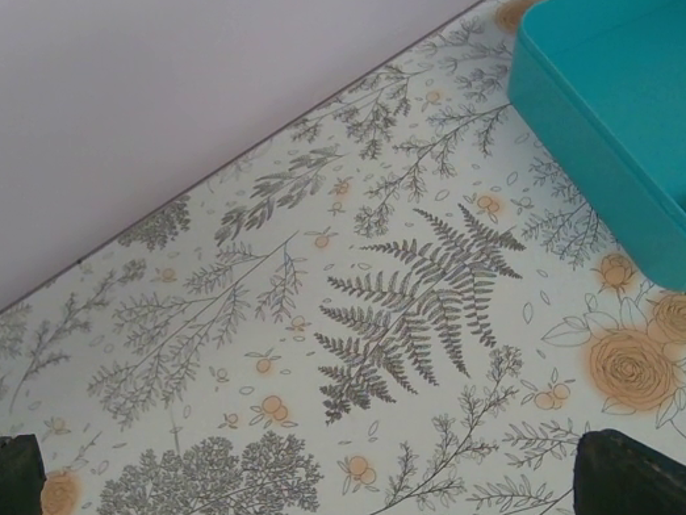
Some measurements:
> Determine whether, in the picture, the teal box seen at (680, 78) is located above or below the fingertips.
above
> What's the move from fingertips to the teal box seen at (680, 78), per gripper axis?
24.3 centimetres right, 2.5 centimetres up and 31.0 centimetres forward
